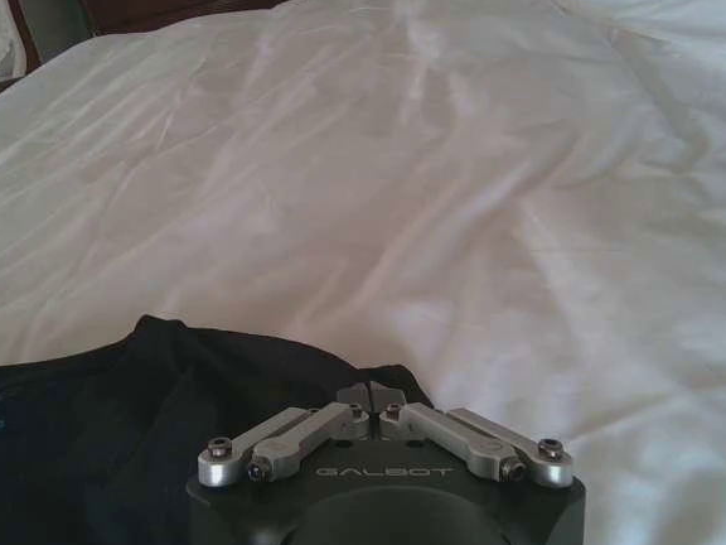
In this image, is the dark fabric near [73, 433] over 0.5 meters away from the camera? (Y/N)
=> N
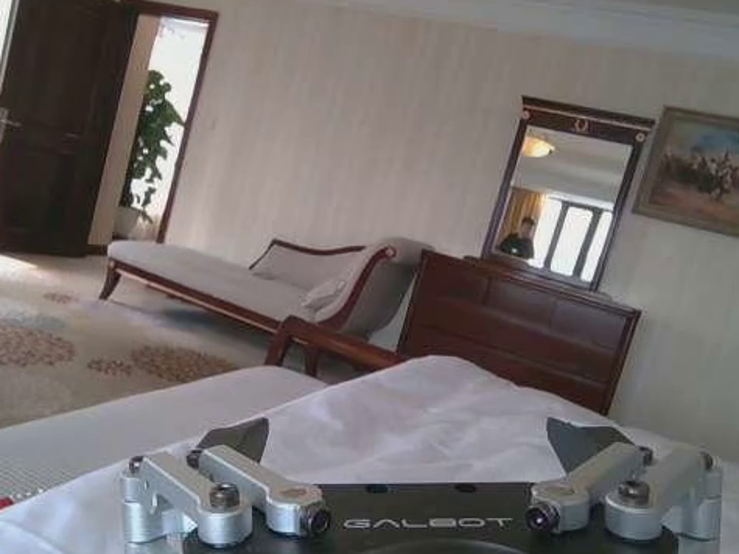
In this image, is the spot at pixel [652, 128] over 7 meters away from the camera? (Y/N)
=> N
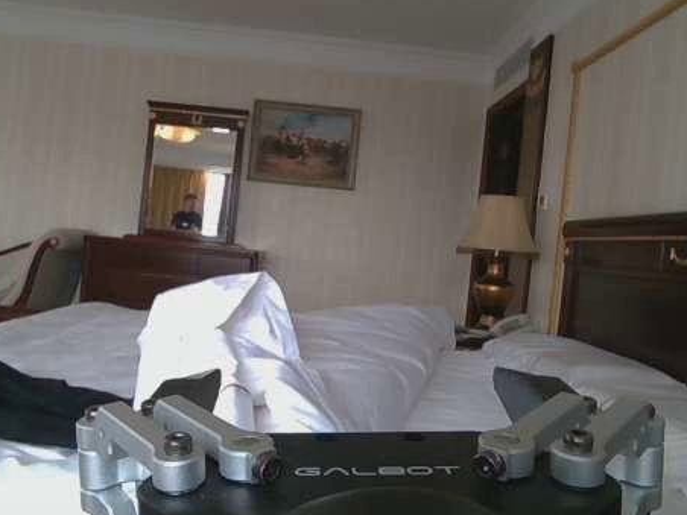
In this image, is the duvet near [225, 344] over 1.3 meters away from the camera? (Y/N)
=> N
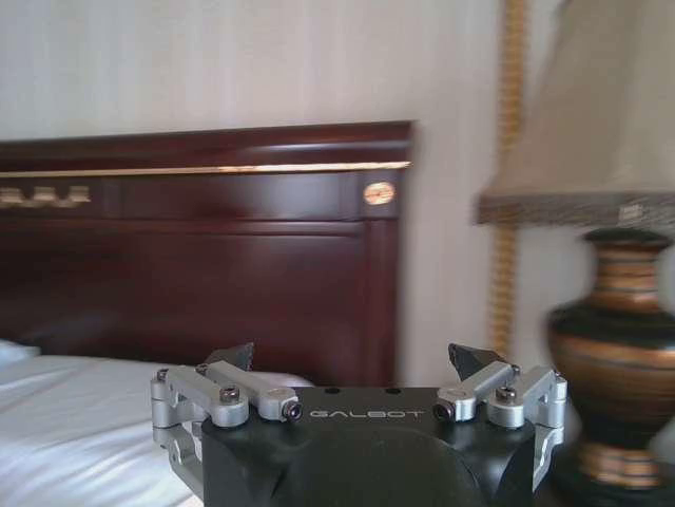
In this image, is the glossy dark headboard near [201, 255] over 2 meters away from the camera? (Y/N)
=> N
